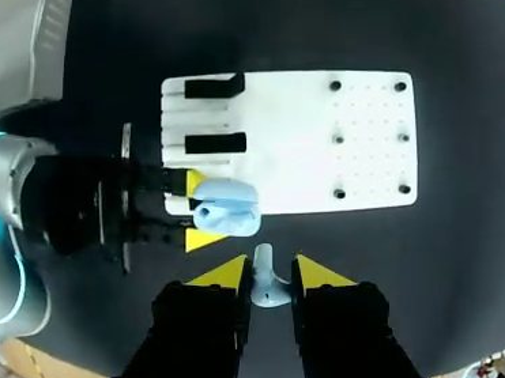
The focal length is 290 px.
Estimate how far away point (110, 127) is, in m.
0.32
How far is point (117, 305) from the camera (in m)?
0.32
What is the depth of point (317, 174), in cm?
31.8
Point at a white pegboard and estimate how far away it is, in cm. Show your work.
Location: (324, 143)
Endpoints: (287, 73), (290, 213)
Size in pixels = sqrt((290 - 287)**2 + (213 - 73)**2) = 140 px
Actual size ~ 15.7 cm
Distance = focal length * actual size / size in pixels = 290 * 15.7 / 140 = 32.5 cm
